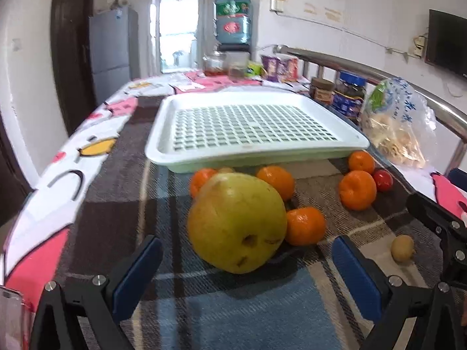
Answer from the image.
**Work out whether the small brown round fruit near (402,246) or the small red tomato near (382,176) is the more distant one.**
small red tomato

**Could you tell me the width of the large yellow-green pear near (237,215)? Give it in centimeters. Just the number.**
6.5

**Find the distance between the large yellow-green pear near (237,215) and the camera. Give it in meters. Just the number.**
0.119

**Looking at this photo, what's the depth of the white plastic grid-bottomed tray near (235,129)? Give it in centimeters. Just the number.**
32.2

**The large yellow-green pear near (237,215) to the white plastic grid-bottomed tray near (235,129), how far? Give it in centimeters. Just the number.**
22.8

